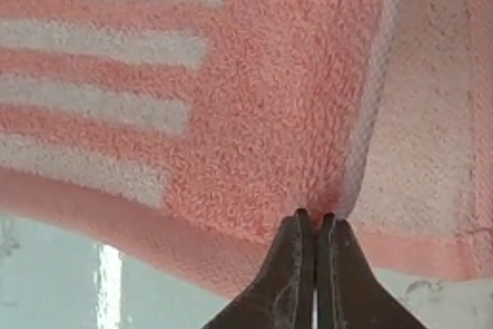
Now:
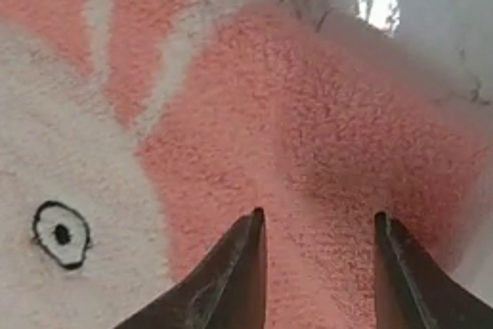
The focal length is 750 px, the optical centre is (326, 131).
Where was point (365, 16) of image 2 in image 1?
out of view
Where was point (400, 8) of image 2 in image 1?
out of view
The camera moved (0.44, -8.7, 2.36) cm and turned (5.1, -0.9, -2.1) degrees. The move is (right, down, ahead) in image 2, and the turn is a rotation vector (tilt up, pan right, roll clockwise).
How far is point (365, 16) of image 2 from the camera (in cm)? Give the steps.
Same point in image 1: out of view, so can't triangulate
Depth ~ 15.9 cm
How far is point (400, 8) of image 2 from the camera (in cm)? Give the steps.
Same point in image 1: out of view, so can't triangulate
Depth ~ 15.5 cm
